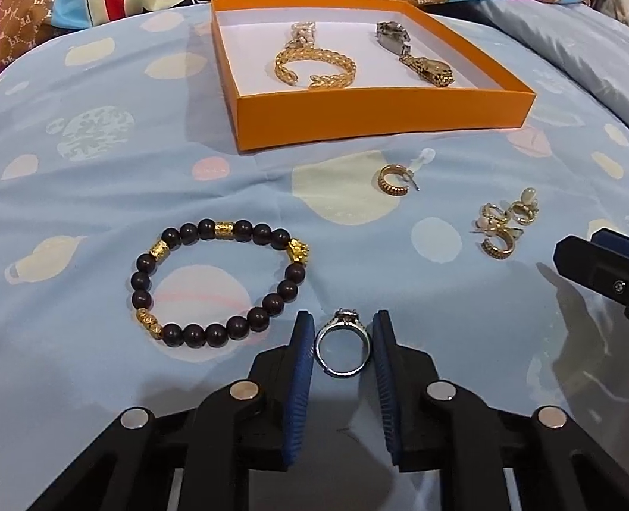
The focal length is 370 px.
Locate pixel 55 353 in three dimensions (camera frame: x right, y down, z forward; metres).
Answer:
(-0.099, 0.039, 0.110)

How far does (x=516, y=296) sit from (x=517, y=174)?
0.299 feet

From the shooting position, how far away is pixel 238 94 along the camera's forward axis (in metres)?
0.157

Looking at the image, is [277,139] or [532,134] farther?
[532,134]

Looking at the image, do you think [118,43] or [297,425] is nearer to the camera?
[297,425]

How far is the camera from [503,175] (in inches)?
7.47

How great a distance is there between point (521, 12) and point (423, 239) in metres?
0.470

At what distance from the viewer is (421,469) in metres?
0.065

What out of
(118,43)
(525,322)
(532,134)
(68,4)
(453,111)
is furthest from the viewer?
(68,4)

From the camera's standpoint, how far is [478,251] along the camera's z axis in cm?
15.6

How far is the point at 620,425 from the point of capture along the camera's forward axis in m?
0.105

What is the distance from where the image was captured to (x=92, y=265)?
0.440 feet

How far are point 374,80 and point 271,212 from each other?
0.500 ft

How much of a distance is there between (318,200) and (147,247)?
0.079 metres

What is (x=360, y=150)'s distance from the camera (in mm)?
191

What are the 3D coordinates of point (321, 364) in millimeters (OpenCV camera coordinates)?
(2, 38, 122)

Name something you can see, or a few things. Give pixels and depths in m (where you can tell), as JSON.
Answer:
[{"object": "silver ring", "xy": [343, 350]}, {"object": "orange box", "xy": [384, 116], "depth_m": 0.189}]

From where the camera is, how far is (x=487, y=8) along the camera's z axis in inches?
16.00
